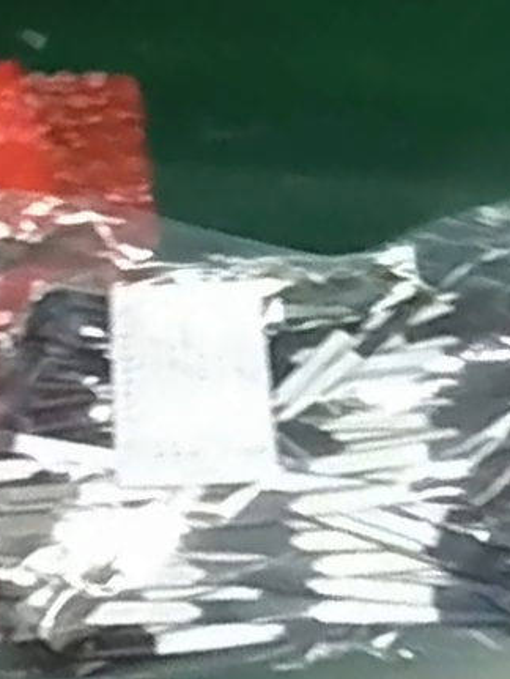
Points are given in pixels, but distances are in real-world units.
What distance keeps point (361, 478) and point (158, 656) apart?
0.082m

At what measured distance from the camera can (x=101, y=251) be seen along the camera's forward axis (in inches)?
15.34

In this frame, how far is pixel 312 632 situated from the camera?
0.350 metres

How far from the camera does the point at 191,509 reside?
0.354 metres

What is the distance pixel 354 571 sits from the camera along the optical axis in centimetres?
35.5

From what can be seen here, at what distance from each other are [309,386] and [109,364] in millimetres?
66

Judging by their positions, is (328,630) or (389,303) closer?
(328,630)

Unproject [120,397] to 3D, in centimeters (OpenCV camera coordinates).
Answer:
(-4.3, 1.8, 36.4)

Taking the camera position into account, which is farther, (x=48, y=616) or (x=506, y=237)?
(x=506, y=237)

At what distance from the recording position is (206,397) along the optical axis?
14.57 inches

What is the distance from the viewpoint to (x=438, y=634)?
350 mm

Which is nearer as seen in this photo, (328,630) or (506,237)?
(328,630)

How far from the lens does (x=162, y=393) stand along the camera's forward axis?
0.368 m

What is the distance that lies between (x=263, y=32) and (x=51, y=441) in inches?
10.87

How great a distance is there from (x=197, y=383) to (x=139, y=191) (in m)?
0.083

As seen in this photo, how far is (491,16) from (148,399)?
313 millimetres

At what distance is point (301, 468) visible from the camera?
14.35 inches

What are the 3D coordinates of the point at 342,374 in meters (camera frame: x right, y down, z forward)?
(0.029, 0.011, 0.382)

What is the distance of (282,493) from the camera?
35.8 cm

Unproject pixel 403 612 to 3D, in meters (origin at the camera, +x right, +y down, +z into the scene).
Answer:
(0.045, 0.082, 0.352)

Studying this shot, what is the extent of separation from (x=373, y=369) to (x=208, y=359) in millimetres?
56
